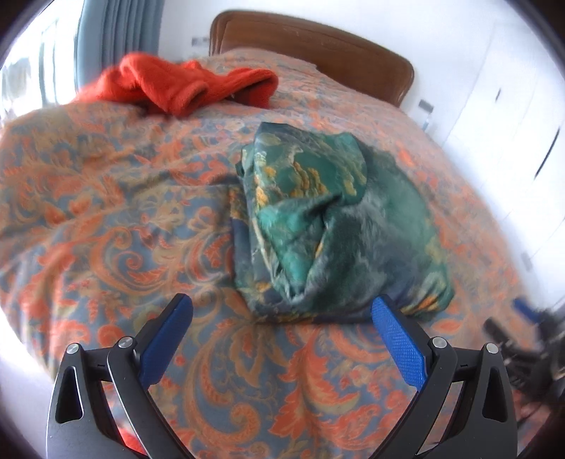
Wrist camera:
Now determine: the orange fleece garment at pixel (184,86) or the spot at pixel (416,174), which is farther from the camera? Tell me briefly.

It's the spot at pixel (416,174).

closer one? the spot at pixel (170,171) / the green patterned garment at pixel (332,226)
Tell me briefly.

The green patterned garment at pixel (332,226), I think.

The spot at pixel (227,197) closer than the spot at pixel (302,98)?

yes

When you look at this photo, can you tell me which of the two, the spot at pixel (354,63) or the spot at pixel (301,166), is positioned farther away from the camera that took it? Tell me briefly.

The spot at pixel (354,63) is the more distant one.

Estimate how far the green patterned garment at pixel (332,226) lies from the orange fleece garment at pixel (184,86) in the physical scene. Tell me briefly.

They're about 48.3 centimeters apart.

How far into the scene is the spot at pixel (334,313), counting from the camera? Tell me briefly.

That's 15.0 centimeters.

